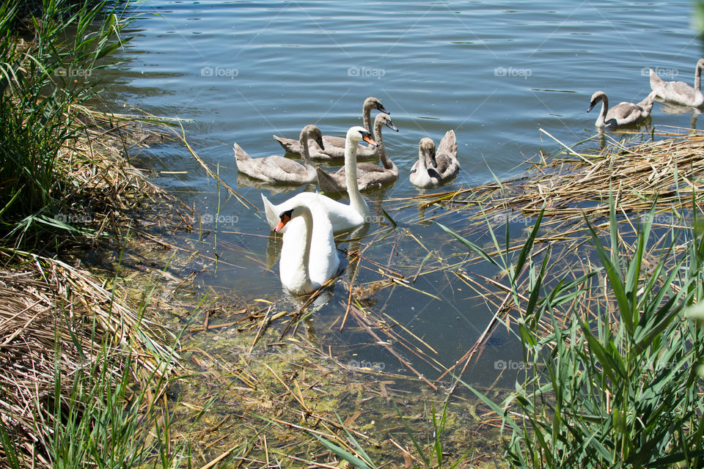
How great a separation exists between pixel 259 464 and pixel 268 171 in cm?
516

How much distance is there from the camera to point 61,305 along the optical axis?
3717 mm

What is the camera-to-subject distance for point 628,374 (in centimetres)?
222

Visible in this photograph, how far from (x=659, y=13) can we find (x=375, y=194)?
478 inches

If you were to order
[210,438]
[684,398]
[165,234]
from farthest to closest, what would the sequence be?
1. [165,234]
2. [210,438]
3. [684,398]

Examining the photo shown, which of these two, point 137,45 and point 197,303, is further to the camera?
point 137,45

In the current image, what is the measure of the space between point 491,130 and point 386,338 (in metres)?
5.89

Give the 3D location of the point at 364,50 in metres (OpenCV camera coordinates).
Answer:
(0.27, -4.05, 13.47)

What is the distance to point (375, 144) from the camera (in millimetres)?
7773

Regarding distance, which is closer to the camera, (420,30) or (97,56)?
(97,56)

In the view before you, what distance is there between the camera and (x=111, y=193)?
20.0 ft

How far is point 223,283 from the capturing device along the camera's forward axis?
5535mm

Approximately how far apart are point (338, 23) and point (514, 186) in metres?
10.0

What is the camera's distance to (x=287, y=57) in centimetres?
1327

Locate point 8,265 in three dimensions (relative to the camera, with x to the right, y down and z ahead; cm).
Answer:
(-258, 23, 460)

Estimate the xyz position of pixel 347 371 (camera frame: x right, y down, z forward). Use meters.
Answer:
(-0.03, 0.97, 4.34)

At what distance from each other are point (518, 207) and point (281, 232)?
8.60ft

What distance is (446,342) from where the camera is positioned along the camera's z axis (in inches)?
185

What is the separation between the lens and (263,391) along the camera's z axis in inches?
161

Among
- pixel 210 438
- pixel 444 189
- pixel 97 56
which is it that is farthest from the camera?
pixel 444 189

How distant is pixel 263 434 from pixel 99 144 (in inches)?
198

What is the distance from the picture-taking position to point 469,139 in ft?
31.3
